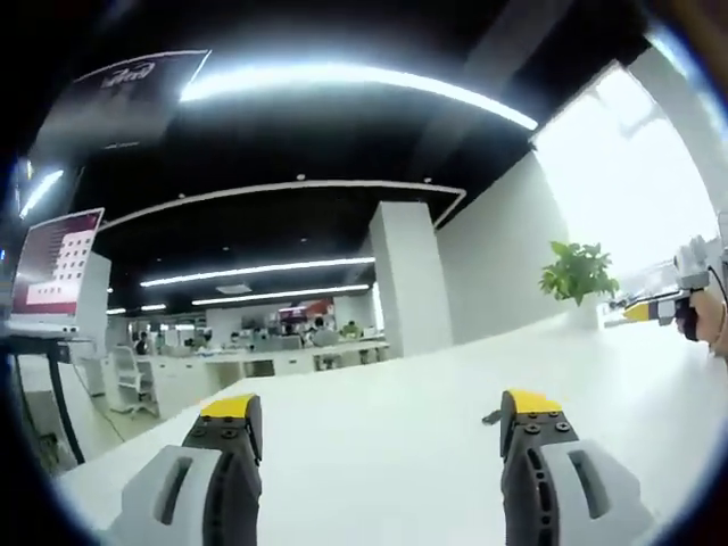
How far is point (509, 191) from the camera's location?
88.59 inches

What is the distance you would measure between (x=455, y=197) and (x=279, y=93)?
250.8 centimetres

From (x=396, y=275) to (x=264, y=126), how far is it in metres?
2.031

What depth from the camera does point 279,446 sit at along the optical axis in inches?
10.33

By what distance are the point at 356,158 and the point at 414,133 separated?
609 millimetres

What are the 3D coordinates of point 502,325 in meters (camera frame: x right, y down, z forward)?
(1.518, 0.469, 2.570)

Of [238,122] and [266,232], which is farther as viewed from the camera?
[266,232]

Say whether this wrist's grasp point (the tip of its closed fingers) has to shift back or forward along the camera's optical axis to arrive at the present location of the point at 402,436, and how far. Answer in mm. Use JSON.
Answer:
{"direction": "forward", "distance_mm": 153}

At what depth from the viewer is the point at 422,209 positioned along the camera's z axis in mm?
2933

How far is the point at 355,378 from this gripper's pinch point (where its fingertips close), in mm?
679

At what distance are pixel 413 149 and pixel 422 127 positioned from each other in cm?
29.3

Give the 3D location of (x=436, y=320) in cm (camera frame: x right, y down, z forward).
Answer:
(70.3, 38.5, 268.9)

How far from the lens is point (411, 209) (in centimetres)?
289.7

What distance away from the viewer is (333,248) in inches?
159.78

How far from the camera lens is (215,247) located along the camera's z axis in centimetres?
316.0

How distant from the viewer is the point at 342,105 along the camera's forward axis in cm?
145.4

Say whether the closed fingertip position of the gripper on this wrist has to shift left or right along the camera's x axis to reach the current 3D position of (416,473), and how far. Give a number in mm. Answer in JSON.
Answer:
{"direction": "right", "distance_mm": 44}

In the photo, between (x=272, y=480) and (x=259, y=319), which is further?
(x=259, y=319)

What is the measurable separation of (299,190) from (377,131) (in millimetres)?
1114

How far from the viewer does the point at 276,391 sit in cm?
61.3

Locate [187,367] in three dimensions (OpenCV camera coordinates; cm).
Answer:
(-190.7, 82.7, 180.0)

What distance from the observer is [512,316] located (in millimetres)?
2397

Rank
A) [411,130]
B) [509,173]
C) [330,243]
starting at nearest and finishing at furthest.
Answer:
[411,130]
[509,173]
[330,243]

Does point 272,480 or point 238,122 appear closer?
point 272,480

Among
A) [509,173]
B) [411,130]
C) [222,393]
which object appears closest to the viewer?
[222,393]

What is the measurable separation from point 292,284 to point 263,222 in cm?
203.0

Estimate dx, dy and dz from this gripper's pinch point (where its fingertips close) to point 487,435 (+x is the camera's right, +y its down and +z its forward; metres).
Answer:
(0.137, 0.126, 0.101)
